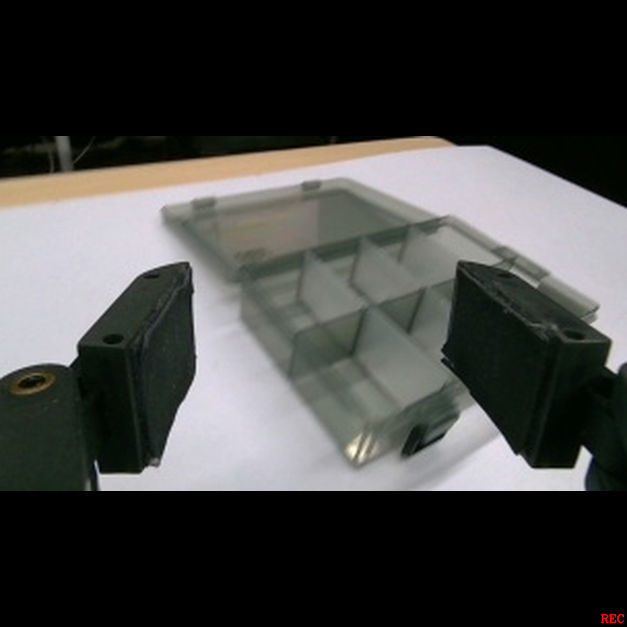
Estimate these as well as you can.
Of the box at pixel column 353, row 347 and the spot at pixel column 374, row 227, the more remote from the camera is the spot at pixel column 374, row 227.
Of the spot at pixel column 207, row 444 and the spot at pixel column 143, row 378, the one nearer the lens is the spot at pixel column 143, row 378.
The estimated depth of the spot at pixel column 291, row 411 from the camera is 24.0 centimetres.
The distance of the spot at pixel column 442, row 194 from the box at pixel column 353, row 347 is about 30.1 centimetres.
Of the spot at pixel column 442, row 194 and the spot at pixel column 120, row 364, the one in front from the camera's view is the spot at pixel column 120, row 364.
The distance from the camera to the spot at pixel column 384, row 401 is 25.5 centimetres.
